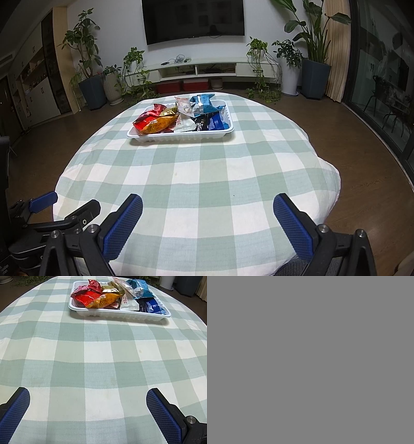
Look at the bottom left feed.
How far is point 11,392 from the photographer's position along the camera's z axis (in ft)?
0.653

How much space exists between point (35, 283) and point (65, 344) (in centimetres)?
204.9

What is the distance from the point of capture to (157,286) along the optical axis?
199.6 cm

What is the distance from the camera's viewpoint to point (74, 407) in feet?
0.682

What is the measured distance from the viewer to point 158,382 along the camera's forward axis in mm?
262

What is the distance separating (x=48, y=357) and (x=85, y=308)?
0.156 m

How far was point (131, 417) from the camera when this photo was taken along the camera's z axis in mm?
209

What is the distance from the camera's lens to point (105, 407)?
0.216 metres

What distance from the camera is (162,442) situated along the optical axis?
184 millimetres

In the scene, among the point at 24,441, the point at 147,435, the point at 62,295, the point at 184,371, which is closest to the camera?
the point at 24,441

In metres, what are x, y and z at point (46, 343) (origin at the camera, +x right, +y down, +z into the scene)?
(-0.119, -0.035, 0.281)

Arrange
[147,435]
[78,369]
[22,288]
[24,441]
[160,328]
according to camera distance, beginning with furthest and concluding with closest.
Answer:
[22,288]
[160,328]
[78,369]
[147,435]
[24,441]

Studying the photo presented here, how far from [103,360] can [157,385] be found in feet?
0.390

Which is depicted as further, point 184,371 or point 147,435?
point 184,371

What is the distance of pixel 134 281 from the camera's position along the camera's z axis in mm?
395

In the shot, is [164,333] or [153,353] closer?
[153,353]

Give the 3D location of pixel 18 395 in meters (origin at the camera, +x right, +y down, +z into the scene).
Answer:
(-0.061, 0.027, 0.088)

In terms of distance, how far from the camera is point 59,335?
30.3cm

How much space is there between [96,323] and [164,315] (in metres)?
0.205

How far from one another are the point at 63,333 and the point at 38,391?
0.151 meters

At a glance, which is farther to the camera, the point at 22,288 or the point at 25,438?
the point at 22,288

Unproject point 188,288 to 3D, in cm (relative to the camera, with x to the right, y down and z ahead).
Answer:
(149.3, -117.3, 188.4)

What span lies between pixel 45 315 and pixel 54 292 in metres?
0.163
